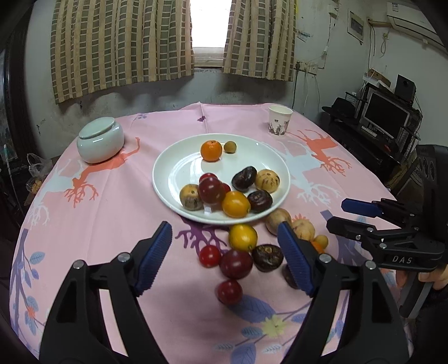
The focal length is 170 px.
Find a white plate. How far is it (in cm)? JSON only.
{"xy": [179, 166], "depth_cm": 34.6}
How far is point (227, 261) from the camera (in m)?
0.181
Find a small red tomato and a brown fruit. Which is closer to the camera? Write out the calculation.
Small red tomato: at (209, 254), depth ≈ 19.6 cm
Brown fruit: at (279, 215), depth ≈ 23.2 cm
Depths: 19.6 < 23.2
Answer: small red tomato
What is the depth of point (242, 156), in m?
0.392
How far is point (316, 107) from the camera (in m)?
1.199
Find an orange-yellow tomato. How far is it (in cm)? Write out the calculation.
Location: (235, 205)
Edge pixels: (226, 214), (244, 195)
Apparent size = √((244 − 226)² + (214 − 195)²) = 26 px
True size ≈ 3.8 cm
Depth = focal length × true size ÷ apparent size = 170 × 3.8 ÷ 26 = 24.8 cm
